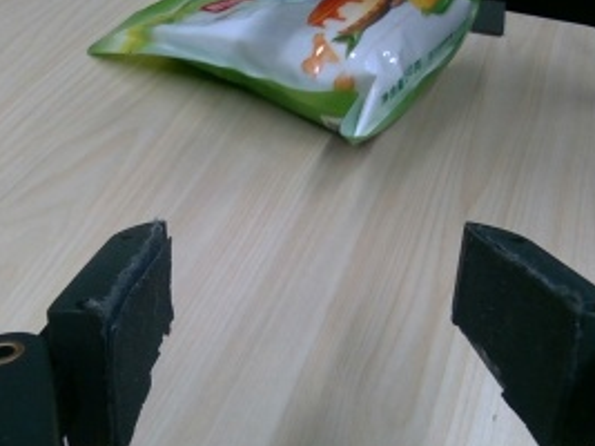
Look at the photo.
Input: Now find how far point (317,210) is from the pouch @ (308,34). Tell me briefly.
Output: Somewhere around 8.3 centimetres.
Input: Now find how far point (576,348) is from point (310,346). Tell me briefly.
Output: Somewhere around 11.2 centimetres.
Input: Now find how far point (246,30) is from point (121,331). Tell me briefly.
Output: Somewhere around 20.2 centimetres.
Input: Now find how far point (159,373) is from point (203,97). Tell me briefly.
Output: Somewhere around 16.1 centimetres.
